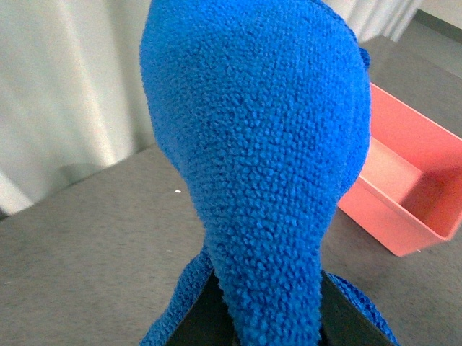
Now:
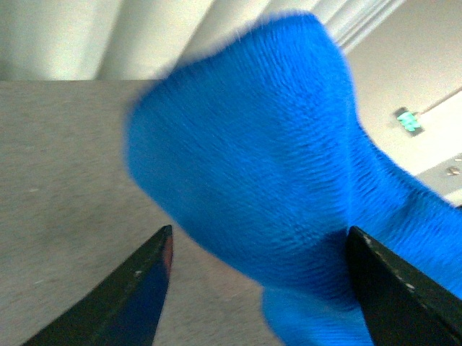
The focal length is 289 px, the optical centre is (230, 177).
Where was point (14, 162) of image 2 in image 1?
[122, 227]
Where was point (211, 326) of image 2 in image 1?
hidden
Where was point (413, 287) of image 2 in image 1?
on the gripper
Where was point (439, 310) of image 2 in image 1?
on the gripper
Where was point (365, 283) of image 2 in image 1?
on the gripper
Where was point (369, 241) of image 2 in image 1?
on the gripper
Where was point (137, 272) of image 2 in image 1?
on the gripper
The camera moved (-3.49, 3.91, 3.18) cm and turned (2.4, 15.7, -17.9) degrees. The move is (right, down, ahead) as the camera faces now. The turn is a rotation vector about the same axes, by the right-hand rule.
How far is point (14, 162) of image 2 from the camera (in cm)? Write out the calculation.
In image 1: (122, 227)
Lens distortion: small
Without the rotation = (122, 227) rotated by (-2.4, -15.7, 17.9) degrees = (4, 193)
Shift in y = 193 − 162 = 31 px
Pixels from centre = 193 − 177 = 16 px
Depth = (focal length × move down − pixels from centre × move ahead) / shift = (289 × 3.91 − 16 × 3.18) / 31 = (1129.99 − 50.88) / 31 = 1079.11 / 31 = 34.8 cm
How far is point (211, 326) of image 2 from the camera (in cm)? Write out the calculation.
In image 1: hidden, so can't triangulate
Estimated depth ≈ 36.4 cm
